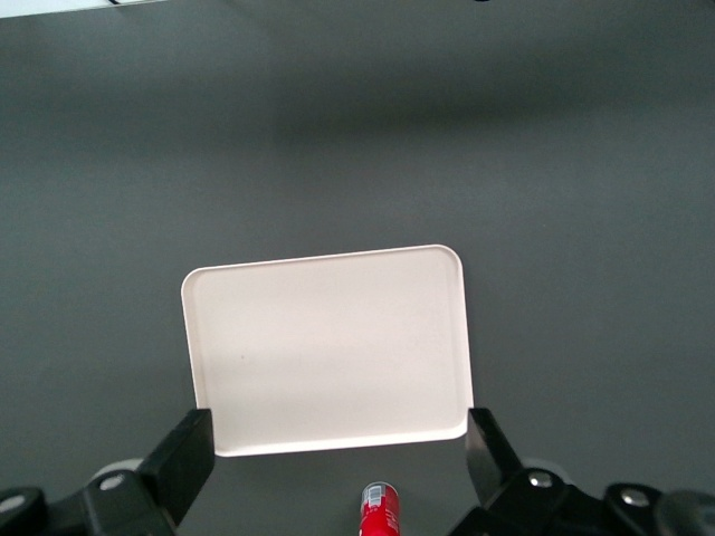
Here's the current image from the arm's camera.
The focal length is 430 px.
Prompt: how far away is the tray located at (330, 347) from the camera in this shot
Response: 0.599 meters.

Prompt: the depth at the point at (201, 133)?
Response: 0.586 meters.

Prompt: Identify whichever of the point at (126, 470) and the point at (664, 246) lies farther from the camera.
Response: The point at (664, 246).

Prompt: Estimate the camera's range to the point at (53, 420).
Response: 0.621 meters.

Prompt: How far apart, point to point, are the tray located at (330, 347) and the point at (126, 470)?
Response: 0.500 meters.

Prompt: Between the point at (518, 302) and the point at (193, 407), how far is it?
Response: 0.481 meters.

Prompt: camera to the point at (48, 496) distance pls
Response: 0.629 meters.

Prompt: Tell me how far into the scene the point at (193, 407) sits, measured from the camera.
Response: 0.612 meters.

